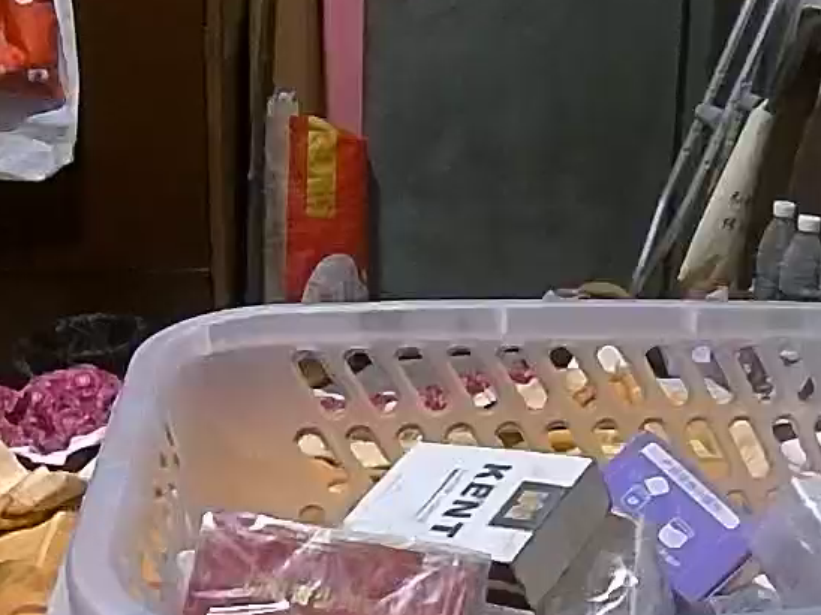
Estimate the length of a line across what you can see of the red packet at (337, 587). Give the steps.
True span ~ 6.1 cm
Edges: (178, 566), (476, 606)
Span in pixels = sqrt((476 - 178)**2 + (606 - 566)**2) = 301 px
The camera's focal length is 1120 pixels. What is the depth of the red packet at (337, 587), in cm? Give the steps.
Depth = focal length * true span / span in pixels = 1120 * 6.1 / 301 = 22.7 cm
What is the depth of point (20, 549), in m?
0.926
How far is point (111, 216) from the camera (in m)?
2.140
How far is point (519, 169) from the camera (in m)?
2.533
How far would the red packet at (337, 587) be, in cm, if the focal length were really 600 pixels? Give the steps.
Depth = focal length * true span / span in pixels = 600 * 6.1 / 301 = 12.2 cm
